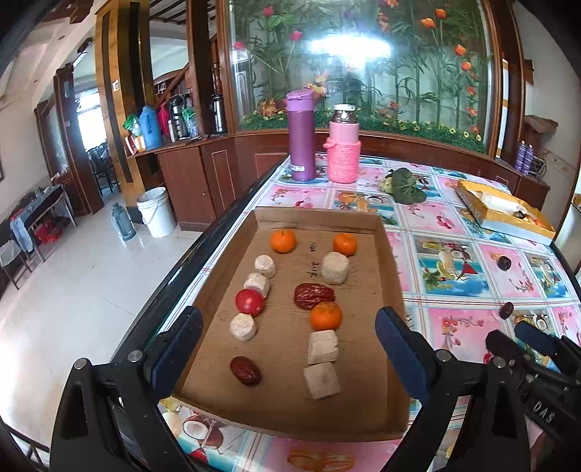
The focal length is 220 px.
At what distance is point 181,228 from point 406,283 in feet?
6.115

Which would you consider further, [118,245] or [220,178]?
[118,245]

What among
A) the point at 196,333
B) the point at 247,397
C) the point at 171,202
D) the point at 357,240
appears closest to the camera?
the point at 196,333

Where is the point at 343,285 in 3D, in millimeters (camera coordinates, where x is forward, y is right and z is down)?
(264, 66, 50)

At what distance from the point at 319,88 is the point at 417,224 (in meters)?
1.141

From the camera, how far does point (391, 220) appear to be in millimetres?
376

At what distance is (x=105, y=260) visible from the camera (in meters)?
1.531

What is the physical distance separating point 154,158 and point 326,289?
2144 mm

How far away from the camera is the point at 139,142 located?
1.376 m

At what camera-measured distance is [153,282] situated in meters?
1.319

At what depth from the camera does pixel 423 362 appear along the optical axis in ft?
0.203

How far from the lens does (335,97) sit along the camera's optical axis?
114.0 cm

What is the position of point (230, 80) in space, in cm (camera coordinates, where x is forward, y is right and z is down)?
(113.1, -38.2, -106.4)

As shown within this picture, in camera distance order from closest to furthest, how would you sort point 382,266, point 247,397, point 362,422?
point 362,422, point 247,397, point 382,266

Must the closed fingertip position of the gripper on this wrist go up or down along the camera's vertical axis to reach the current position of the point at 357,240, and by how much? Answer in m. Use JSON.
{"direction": "up", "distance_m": 0.041}

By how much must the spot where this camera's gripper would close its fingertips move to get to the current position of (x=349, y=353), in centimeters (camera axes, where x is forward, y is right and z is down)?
(6.4, 5.9, 7.1)

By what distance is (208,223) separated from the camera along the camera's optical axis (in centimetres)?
166.0

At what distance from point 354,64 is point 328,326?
1.428 metres

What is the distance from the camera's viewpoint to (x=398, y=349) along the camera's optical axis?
0.263 ft

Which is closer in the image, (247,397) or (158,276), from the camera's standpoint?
(247,397)

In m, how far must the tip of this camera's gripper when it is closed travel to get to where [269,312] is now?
0.118

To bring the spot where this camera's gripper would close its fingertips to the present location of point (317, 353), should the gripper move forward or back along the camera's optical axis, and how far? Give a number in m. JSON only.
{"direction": "forward", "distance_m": 0.041}

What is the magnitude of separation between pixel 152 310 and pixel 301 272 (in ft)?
0.675

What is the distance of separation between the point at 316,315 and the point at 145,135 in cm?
180.4

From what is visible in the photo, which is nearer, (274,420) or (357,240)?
(274,420)

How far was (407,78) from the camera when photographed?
934 millimetres

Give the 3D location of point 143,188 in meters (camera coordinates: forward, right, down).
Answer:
(1.693, -1.339, -0.516)
